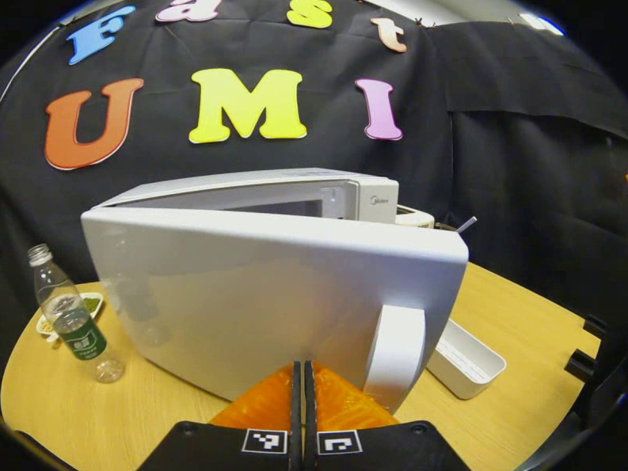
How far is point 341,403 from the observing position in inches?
3.41

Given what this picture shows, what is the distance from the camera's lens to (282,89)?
0.657 meters

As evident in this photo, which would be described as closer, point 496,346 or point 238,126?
point 496,346

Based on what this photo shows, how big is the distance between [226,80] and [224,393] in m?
0.805

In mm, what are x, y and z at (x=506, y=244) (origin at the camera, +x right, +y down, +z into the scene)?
(867, 26, 900)

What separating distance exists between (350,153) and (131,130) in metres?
0.670

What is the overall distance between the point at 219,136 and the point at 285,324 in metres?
0.647

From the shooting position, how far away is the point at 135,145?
1.611 ft

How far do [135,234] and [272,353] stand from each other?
0.436ft

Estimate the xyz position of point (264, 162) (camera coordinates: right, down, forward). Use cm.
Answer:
(-13.8, -23.8, 68.6)

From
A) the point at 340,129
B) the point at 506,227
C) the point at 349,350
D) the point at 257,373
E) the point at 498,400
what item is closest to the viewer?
the point at 349,350

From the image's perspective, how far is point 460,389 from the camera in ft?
0.682

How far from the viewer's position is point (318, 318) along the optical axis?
0.126 metres

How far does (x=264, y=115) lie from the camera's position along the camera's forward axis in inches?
25.81

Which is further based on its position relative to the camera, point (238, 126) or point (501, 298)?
point (238, 126)

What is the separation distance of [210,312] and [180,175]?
0.565 meters

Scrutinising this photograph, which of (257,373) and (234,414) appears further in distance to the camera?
(257,373)

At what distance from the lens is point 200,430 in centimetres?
5.6

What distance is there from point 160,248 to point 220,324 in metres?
0.070

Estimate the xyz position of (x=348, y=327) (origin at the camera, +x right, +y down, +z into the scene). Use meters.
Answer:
(0.018, 0.054, 0.123)

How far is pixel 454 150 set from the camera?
89.7 cm

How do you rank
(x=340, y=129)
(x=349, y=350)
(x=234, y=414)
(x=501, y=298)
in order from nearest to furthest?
(x=234, y=414)
(x=349, y=350)
(x=501, y=298)
(x=340, y=129)

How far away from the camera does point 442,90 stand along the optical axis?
823 mm
